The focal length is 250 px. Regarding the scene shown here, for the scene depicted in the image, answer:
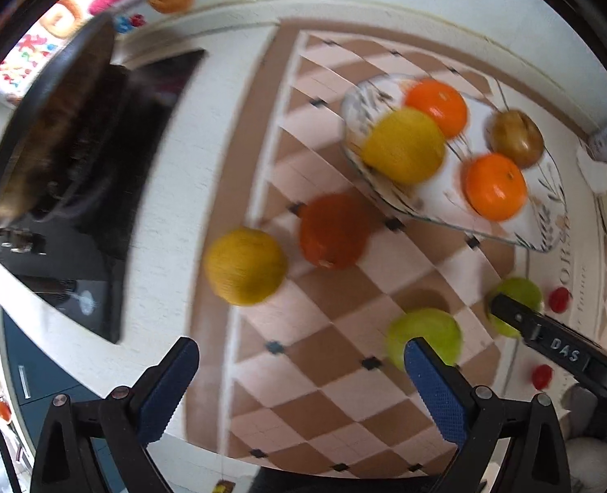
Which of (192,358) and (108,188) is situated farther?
(108,188)

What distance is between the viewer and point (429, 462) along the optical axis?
16.7 cm

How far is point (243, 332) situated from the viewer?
204 mm

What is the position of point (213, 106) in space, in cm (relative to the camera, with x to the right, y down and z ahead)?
(-10.2, -16.2, 24.3)

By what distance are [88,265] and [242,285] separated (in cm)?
23.4

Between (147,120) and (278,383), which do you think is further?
(147,120)

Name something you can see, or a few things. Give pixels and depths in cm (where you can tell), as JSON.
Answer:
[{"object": "dark hob", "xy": [114, 234], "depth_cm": 22.7}, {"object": "dark red fruit", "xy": [332, 231], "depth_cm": 16.1}, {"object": "flower-patterned plate", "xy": [544, 217]}, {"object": "black pan", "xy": [48, 126]}, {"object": "yellow fruit", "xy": [245, 272], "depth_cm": 16.1}]

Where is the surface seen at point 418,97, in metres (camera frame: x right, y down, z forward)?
(0.098, -0.130, 0.171)

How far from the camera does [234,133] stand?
0.233 m

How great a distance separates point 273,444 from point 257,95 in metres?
0.362

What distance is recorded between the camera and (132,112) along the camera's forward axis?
0.253m

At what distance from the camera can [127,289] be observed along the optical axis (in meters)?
0.220

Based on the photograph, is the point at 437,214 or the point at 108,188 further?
the point at 108,188

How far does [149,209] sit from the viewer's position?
23.0 centimetres

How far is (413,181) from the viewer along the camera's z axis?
0.172 meters

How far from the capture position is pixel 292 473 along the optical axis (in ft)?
0.592

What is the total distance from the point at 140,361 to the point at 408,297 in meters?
0.278

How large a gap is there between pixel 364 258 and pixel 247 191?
0.394 ft
